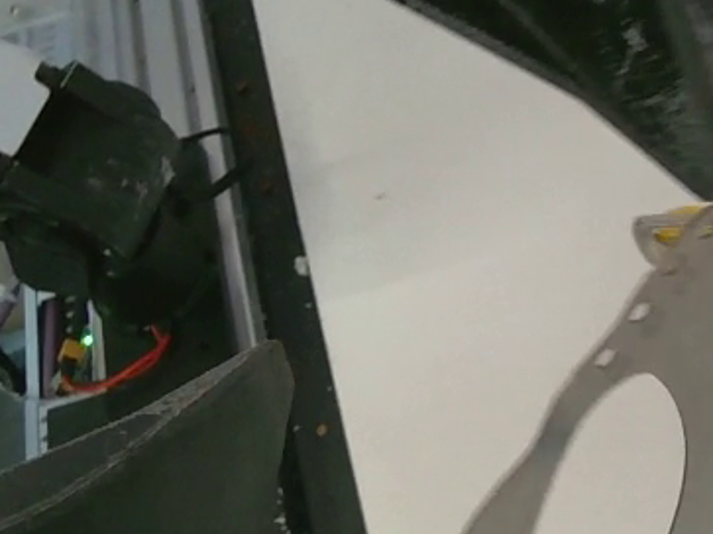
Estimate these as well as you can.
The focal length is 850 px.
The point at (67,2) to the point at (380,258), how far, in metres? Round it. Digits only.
0.34
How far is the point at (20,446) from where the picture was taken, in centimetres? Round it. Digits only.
49
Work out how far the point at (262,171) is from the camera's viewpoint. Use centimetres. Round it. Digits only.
56
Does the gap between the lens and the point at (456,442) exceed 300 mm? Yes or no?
Yes
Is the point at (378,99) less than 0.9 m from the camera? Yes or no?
Yes
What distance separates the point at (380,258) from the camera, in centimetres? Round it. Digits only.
49
